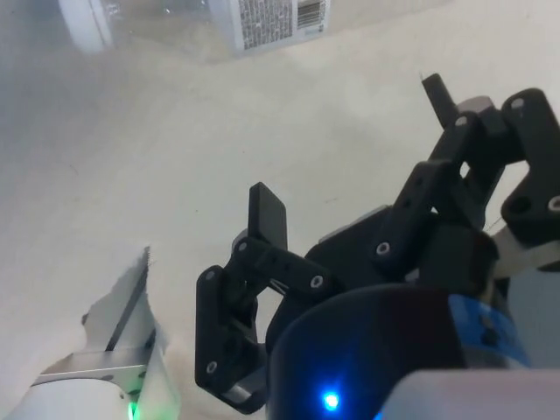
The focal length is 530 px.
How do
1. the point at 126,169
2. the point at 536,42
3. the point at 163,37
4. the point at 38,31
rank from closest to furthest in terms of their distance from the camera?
the point at 38,31 → the point at 163,37 → the point at 126,169 → the point at 536,42

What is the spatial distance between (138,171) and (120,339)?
0.736 feet

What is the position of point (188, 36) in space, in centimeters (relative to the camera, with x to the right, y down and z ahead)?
(-5.5, -10.8, 31.5)

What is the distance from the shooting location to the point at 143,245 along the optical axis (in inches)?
17.31

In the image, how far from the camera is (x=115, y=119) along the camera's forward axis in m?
0.34

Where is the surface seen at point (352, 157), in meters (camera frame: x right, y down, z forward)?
(0.059, -0.052, 0.448)

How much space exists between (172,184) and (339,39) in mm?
158

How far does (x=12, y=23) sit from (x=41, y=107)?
5.4 centimetres

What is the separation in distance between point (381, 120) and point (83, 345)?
344 mm

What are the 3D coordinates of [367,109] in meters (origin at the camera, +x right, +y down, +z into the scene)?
(0.066, -0.085, 0.412)

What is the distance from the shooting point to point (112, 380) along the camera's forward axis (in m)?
0.55

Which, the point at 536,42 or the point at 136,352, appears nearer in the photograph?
the point at 536,42

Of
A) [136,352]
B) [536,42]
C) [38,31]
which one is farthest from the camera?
[136,352]

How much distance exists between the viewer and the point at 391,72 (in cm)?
39.2

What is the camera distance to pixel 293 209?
0.47 m

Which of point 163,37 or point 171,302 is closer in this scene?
point 163,37

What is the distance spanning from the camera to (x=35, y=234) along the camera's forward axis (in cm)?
39.0

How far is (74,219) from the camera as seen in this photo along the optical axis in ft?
1.28

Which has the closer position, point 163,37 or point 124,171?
point 163,37

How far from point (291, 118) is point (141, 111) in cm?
10.9

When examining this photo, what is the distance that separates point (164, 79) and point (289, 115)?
0.10 metres

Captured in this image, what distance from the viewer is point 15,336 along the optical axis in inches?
18.44

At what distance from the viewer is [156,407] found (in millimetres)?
562
